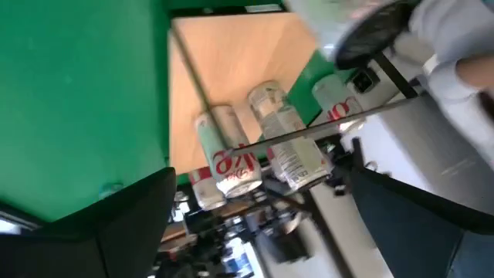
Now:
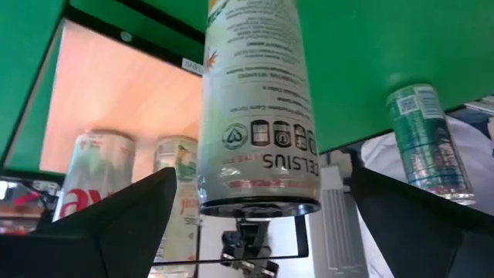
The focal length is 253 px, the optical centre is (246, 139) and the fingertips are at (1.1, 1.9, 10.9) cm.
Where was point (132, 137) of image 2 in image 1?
[227, 104]
